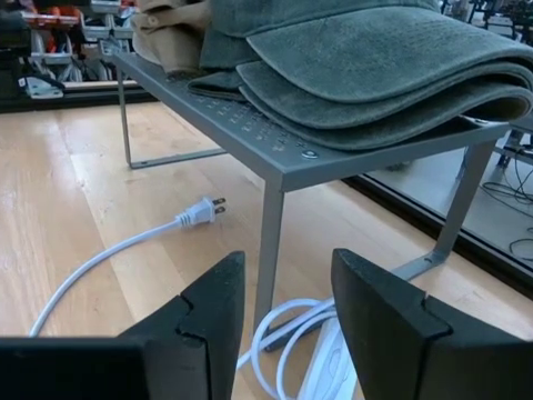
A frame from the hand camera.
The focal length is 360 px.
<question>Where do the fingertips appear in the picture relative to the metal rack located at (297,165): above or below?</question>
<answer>The fingertips appear below the metal rack located at (297,165) in the picture.</answer>
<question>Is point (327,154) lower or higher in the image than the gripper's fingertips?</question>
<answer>Point (327,154) is higher in the image.</answer>
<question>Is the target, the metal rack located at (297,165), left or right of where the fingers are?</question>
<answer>Right, judging by the image.</answer>
